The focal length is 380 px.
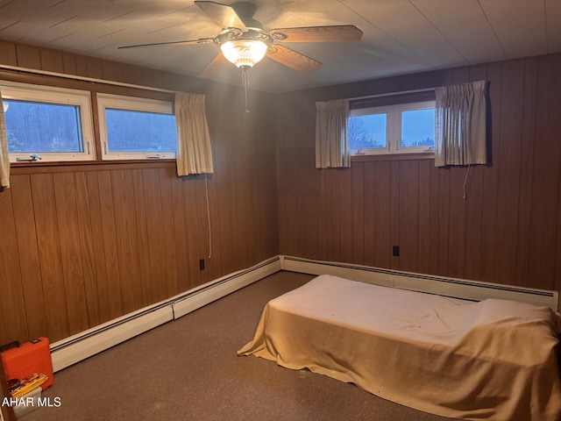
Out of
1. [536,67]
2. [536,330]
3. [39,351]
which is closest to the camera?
[536,330]

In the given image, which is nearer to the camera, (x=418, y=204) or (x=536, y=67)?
(x=536, y=67)

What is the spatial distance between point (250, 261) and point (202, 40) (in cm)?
290

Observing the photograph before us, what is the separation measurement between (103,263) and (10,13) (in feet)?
5.89

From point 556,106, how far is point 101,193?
3.84 meters

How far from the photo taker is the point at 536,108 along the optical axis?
3.32 m

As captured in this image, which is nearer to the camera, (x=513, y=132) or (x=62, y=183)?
(x=62, y=183)

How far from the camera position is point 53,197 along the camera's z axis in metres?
2.71

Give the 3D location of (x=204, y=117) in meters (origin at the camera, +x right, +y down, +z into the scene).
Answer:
(-0.74, -0.92, 3.73)

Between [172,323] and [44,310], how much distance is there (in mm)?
1083

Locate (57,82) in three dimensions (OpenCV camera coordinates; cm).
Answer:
(-159, -92, 272)

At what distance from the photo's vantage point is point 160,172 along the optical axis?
345cm

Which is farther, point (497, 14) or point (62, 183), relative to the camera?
point (62, 183)

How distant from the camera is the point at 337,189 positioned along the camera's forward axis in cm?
447

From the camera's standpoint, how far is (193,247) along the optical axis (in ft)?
12.5

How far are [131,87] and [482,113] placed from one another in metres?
3.11

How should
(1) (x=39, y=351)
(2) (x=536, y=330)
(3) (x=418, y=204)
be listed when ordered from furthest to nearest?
(3) (x=418, y=204), (1) (x=39, y=351), (2) (x=536, y=330)

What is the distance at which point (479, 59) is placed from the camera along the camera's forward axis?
333 centimetres

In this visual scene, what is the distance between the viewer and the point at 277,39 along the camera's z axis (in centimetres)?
212

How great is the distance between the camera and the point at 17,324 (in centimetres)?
256

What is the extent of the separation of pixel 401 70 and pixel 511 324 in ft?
8.35

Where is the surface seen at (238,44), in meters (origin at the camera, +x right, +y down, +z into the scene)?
(-0.23, -0.90, 2.06)

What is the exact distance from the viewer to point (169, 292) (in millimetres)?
3580
